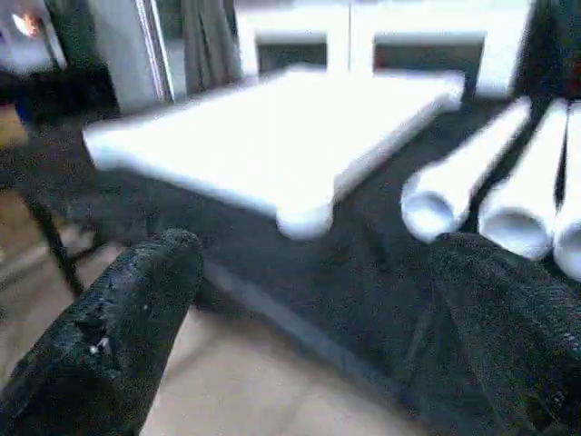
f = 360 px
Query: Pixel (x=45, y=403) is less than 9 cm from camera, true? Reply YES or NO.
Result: YES.
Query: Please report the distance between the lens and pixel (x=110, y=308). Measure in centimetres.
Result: 6.5 cm.
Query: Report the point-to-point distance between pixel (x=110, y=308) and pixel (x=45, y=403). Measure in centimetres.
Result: 1.7 cm.
